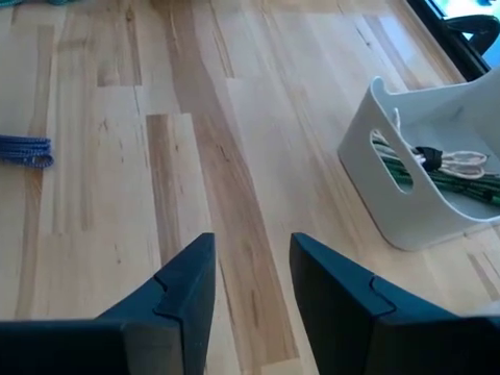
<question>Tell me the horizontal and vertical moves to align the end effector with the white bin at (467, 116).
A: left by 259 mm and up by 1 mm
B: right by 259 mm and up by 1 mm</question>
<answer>B</answer>
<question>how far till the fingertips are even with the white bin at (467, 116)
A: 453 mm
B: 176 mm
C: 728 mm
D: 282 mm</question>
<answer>D</answer>
